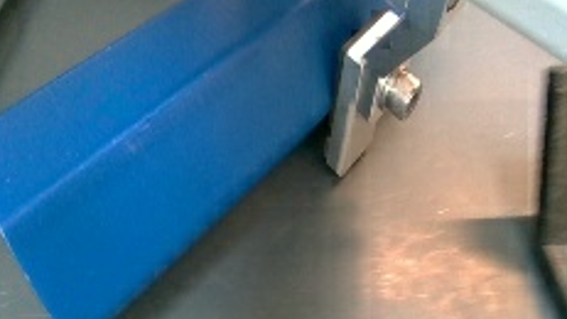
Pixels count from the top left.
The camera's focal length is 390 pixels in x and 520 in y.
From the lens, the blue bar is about 9.4 centimeters away.
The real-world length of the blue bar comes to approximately 11.2 centimeters.
